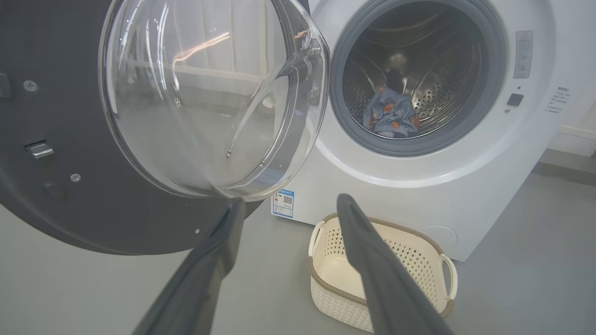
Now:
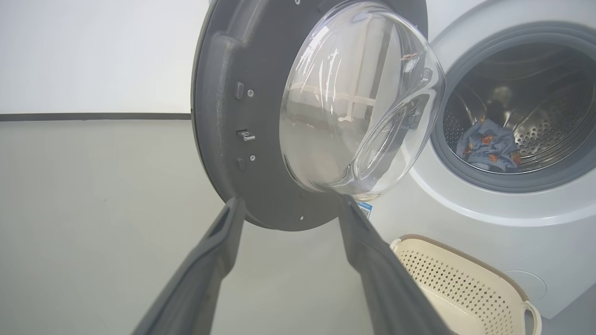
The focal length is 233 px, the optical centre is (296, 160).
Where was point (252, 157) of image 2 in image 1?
[74, 177]
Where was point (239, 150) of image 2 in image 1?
[42, 172]
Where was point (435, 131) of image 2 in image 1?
[338, 106]
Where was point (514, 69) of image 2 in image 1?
[404, 36]
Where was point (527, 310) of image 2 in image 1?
[444, 261]
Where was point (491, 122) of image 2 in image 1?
[390, 90]
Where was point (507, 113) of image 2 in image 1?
[404, 79]
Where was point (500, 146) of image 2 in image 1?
[400, 112]
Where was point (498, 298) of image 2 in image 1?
[419, 256]
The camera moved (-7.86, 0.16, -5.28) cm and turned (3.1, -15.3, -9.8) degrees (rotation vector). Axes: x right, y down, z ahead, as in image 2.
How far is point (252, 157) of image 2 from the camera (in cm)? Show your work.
Match in image 1: (74, 177)
Lens distortion: too large to triangulate
Depth ≈ 27.7 cm
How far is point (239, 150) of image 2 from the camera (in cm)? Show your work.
Match in image 1: (42, 172)
Lens distortion: too large to triangulate
Depth ≈ 26.2 cm
